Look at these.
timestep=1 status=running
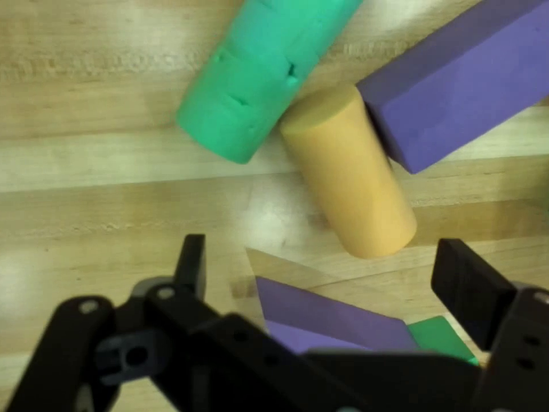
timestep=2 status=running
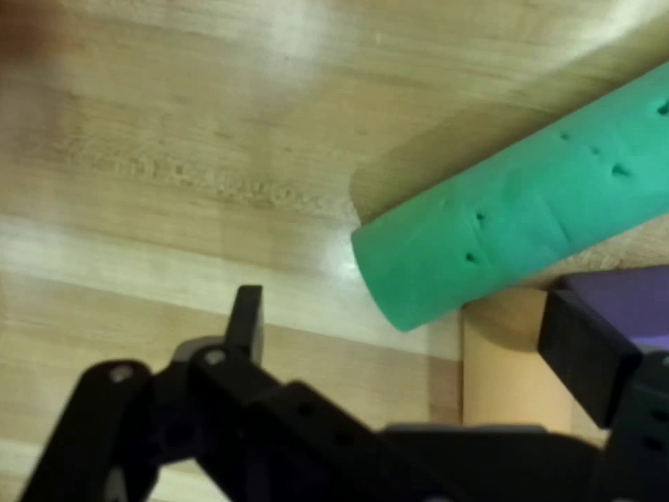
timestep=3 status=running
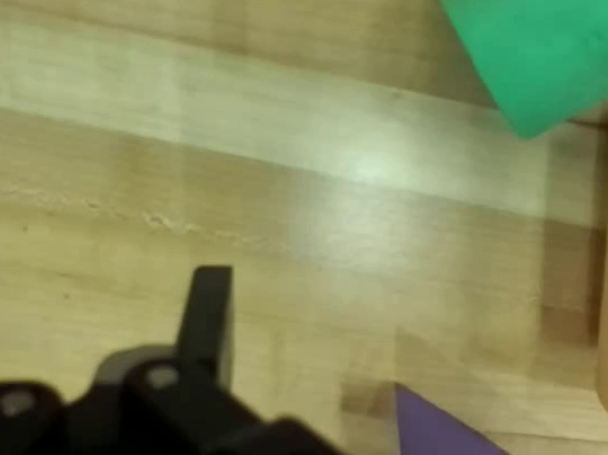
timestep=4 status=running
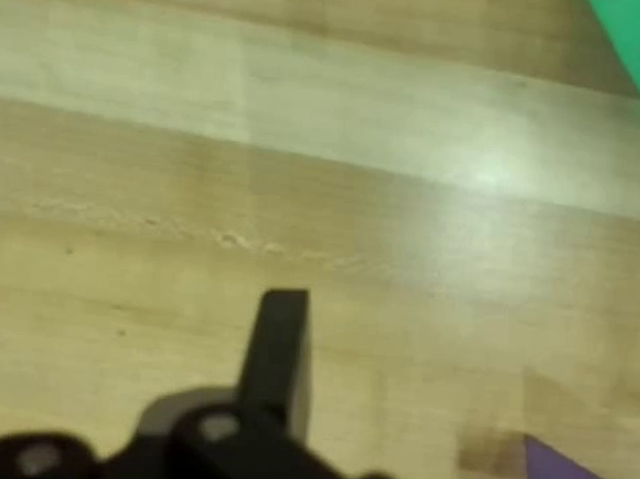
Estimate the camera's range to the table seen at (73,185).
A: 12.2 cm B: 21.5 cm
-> B
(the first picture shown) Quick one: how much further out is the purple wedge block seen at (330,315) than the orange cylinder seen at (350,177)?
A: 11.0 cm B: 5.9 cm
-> B
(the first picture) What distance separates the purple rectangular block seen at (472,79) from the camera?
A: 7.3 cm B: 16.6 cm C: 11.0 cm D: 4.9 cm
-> B
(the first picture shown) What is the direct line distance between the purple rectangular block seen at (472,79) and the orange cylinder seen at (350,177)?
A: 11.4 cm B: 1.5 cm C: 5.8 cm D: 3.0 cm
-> C
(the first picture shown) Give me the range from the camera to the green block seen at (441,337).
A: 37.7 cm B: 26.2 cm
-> B
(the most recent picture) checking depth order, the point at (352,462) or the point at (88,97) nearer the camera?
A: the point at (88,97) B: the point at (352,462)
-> A
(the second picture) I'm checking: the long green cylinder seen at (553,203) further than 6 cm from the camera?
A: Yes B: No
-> A
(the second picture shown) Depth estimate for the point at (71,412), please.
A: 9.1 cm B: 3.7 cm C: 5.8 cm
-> A
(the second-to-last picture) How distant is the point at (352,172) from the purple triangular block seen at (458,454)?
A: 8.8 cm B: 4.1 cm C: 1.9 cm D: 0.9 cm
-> A
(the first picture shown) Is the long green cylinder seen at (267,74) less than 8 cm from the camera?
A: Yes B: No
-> B
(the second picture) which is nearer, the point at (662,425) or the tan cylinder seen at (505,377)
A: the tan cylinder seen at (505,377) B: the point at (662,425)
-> B
